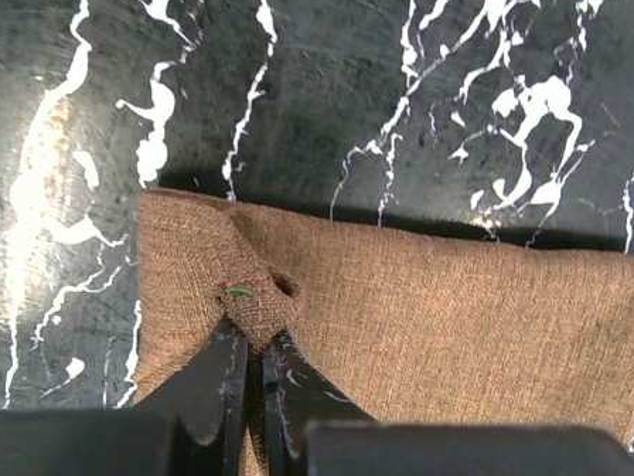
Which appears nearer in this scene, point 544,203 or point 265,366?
point 265,366

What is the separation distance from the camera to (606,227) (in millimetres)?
195

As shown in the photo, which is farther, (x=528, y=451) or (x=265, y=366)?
(x=265, y=366)

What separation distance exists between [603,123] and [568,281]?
0.052 meters

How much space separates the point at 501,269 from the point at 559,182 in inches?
1.56

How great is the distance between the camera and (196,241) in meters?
0.135

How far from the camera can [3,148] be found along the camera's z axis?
0.156 metres

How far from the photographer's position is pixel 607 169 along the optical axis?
0.620ft

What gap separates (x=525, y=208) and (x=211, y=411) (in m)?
0.140

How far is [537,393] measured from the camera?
18.8 cm

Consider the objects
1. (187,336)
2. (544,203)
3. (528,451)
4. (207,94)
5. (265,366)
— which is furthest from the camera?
(544,203)

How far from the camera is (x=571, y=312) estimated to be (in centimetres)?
17.9

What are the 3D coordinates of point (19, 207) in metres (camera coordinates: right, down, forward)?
(-0.091, -0.009, 0.161)

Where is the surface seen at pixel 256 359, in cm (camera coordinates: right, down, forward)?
(-1.3, 2.6, 11.9)

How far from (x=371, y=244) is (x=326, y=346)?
34 millimetres

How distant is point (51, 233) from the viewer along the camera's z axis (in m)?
0.165

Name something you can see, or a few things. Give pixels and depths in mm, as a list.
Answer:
- napkin (449, 323): 172 mm

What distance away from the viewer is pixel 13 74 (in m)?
0.151
